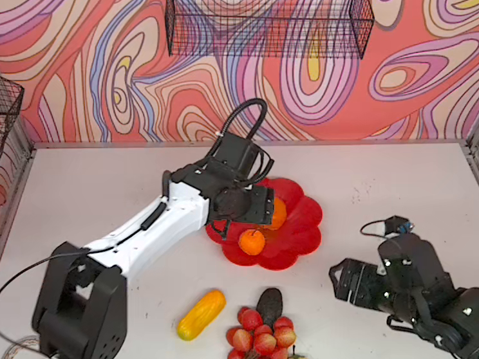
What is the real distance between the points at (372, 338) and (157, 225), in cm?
54.3
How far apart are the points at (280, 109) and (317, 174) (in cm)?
19.1
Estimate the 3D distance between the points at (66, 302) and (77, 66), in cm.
72.9
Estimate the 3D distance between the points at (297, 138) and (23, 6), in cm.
71.8
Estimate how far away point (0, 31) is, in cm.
102.0
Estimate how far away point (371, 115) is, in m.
1.220
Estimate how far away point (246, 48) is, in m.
1.089
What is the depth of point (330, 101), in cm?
119.7
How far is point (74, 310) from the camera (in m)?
0.527
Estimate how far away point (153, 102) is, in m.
1.187
